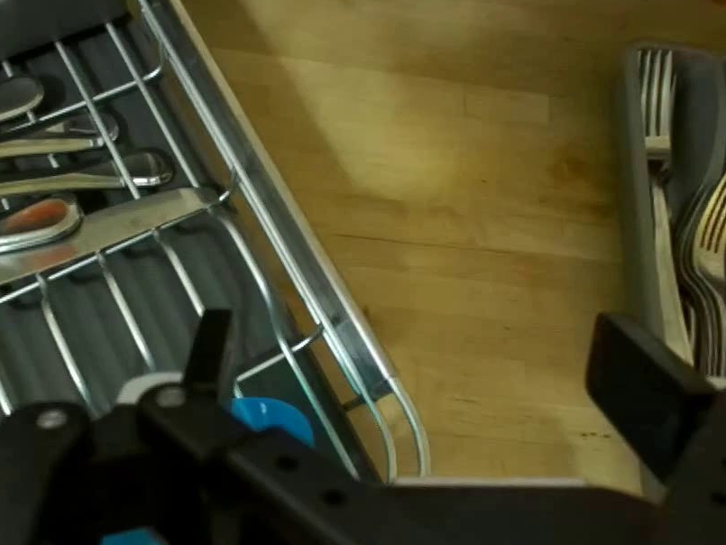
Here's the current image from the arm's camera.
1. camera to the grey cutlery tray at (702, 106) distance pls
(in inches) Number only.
17.5
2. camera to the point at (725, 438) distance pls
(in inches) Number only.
4.2
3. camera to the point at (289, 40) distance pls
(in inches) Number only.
17.2
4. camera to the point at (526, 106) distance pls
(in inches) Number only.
18.0
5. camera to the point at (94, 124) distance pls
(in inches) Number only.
13.7
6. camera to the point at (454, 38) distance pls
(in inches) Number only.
18.2
